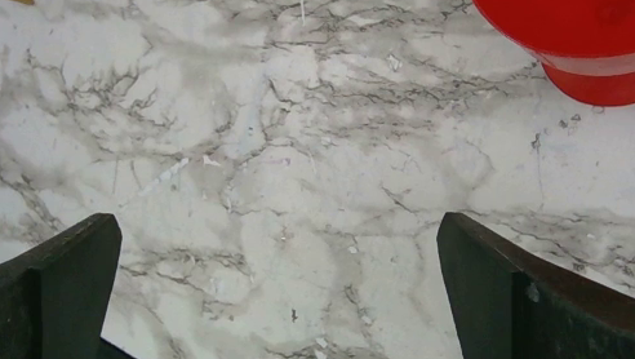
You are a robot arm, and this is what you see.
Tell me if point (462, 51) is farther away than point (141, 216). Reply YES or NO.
NO
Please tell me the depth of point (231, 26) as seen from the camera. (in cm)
Point (231, 26) sits about 41.4 centimetres away.
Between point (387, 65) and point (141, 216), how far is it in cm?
Estimated: 23.7 centimetres.
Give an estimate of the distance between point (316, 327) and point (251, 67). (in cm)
Roughly 18.9 centimetres in a straight line.
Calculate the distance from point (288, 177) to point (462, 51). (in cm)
About 14.3 centimetres.
